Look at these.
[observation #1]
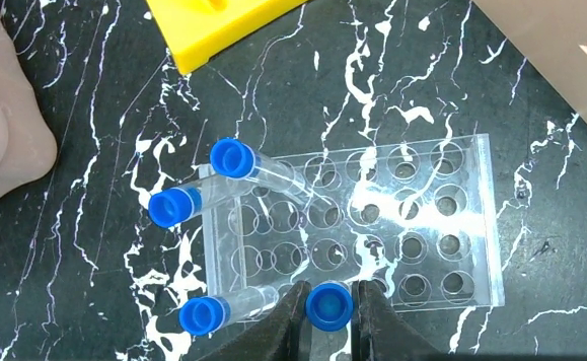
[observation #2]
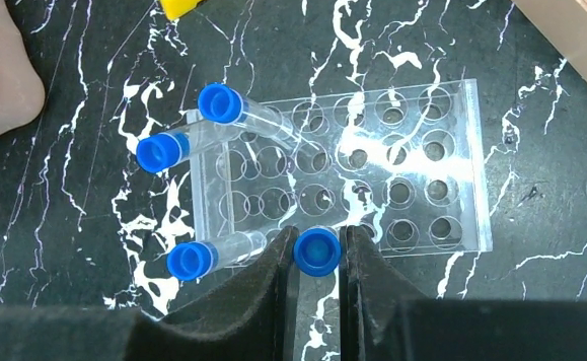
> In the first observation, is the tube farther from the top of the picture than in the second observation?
yes
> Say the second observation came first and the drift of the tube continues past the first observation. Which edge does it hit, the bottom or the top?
the bottom
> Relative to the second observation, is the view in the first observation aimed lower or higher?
higher
